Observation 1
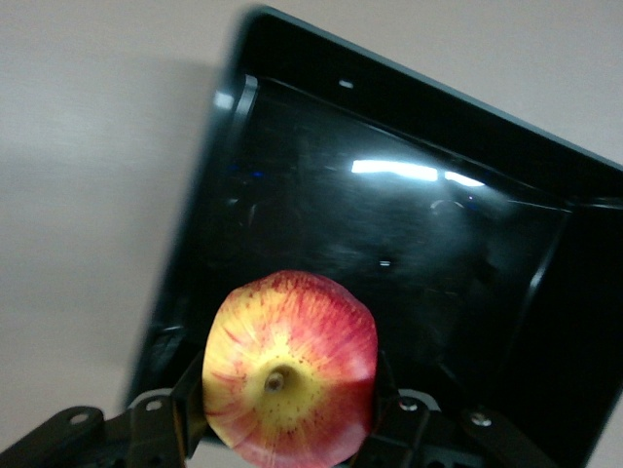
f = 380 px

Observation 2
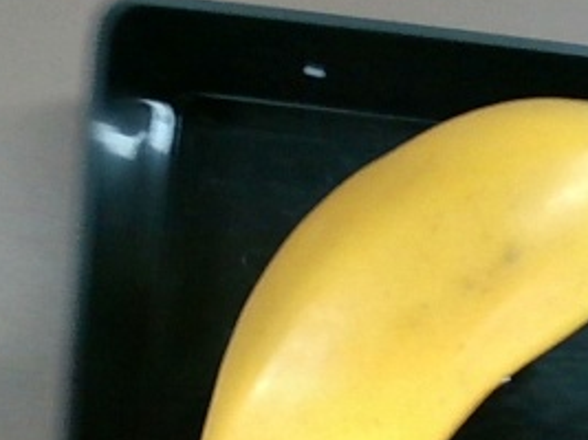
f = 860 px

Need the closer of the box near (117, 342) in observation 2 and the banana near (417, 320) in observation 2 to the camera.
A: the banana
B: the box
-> A: the banana
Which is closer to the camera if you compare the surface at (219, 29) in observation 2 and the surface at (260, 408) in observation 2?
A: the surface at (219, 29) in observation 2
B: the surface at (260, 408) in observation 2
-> B: the surface at (260, 408) in observation 2
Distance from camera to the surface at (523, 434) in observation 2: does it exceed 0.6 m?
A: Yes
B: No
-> B: No
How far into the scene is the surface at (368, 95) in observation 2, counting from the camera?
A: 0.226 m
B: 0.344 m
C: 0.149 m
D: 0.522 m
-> B: 0.344 m
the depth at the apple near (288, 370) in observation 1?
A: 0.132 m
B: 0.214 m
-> A: 0.132 m
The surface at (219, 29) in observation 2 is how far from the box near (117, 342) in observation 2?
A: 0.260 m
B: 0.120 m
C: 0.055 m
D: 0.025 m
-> B: 0.120 m
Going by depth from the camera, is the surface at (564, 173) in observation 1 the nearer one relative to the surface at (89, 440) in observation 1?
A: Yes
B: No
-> B: No
